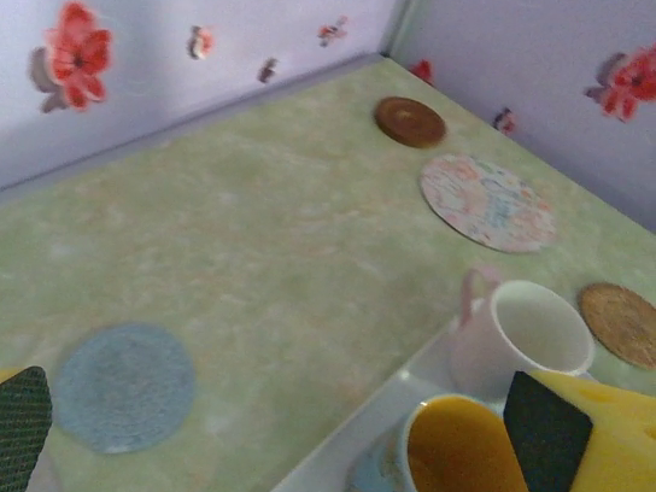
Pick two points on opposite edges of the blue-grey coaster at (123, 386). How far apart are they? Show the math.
Real size ≈ 10.3 cm
Edge pixels: (117, 324), (130, 451)
Size in pixels = √((130 - 117)² + (451 - 324)²) = 128 px
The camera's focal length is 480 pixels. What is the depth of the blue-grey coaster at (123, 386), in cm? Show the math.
Distance from the camera = focal length × real size / size in pixels = 480 × 10.3 / 128 = 38.6 cm
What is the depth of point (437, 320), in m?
0.483
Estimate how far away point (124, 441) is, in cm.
34.8
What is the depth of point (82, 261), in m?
0.451
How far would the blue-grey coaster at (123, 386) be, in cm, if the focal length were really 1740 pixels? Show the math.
Distance from the camera = focal length × real size / size in pixels = 1740 × 10.3 / 128 = 140.0 cm
